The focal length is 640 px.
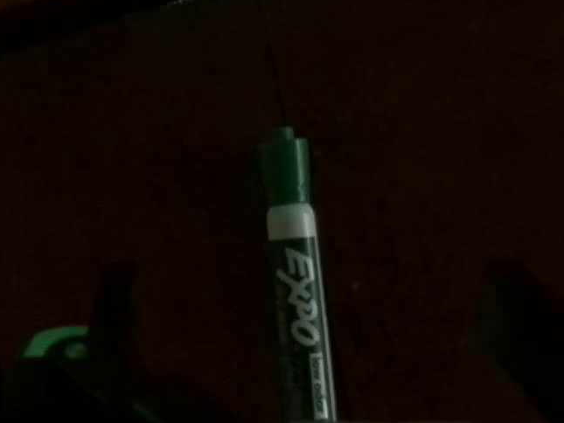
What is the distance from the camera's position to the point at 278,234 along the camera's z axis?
0.225 meters

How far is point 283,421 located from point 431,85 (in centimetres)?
13.3

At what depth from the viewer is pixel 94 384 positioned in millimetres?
102

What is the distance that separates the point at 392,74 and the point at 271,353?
0.111 meters

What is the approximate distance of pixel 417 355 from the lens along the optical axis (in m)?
0.232

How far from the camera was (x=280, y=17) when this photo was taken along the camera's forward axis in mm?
244

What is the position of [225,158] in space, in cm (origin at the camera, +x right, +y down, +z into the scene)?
(-2.2, -2.0, 24.6)

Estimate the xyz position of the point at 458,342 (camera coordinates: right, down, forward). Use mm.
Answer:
(59, 45, 231)

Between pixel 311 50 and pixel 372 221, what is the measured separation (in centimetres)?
6.7

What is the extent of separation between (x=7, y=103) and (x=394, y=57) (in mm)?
159

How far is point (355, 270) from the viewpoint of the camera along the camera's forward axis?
0.237m

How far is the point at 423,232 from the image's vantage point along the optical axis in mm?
234

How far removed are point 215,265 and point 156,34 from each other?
0.095 m

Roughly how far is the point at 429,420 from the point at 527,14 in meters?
0.143

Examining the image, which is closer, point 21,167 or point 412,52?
point 412,52

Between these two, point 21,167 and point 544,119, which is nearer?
point 544,119

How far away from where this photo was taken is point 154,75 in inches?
9.90

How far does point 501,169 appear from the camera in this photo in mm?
231

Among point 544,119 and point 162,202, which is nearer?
point 544,119

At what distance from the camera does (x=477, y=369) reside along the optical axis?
23.0 cm

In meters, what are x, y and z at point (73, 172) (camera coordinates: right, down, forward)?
(-0.086, -0.016, 0.256)
